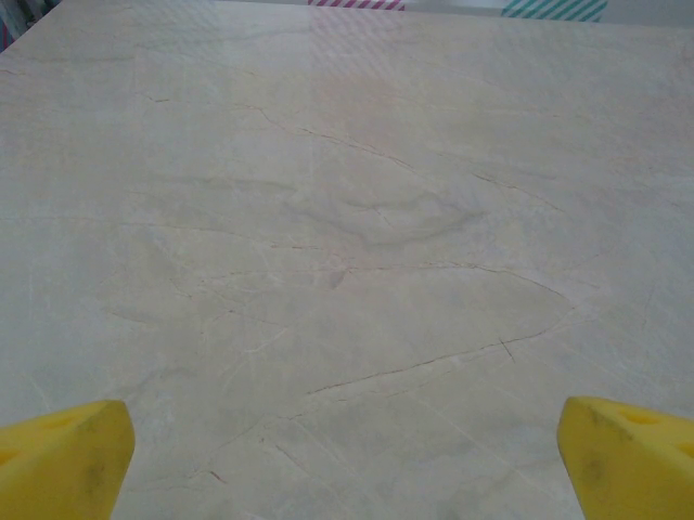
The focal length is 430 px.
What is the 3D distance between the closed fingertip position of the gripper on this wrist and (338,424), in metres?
0.061

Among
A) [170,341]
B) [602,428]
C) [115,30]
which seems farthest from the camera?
[115,30]

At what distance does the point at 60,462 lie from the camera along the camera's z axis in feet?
0.234

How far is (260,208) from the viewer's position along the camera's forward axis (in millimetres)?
214

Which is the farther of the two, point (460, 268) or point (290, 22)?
point (290, 22)

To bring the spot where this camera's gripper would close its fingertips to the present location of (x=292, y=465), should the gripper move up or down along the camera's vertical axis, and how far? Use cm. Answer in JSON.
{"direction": "down", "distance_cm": 3.3}

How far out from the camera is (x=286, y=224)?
20.7cm

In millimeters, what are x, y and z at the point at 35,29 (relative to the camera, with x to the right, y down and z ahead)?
(-236, -179, 326)

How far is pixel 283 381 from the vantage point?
0.159 m

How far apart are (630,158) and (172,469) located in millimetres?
280

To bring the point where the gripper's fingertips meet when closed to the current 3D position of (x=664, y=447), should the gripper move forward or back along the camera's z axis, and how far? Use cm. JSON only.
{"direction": "back", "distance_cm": 2.6}

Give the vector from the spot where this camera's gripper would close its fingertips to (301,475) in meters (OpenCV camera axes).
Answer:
(-0.014, 0.035, 0.046)

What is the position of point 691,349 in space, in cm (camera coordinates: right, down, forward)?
(14.2, 3.6, 17.1)

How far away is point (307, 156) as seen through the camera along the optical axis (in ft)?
0.786

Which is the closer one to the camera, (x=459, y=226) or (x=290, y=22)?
(x=459, y=226)

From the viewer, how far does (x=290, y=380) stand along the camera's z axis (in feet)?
0.522

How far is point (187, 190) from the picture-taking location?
221mm

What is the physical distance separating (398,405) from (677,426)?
91 millimetres

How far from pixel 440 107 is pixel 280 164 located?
114mm

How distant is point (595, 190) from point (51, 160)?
0.298 metres

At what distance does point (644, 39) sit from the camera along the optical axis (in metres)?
0.341

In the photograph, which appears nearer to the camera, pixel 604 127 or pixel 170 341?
pixel 170 341

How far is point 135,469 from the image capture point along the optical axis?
139mm

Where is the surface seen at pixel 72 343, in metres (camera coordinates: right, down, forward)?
(-0.106, 0.032, 0.166)

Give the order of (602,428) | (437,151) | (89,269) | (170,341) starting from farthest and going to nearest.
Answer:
1. (437,151)
2. (89,269)
3. (170,341)
4. (602,428)

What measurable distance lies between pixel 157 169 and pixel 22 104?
0.385 ft

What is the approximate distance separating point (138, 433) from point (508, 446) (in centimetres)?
12.8
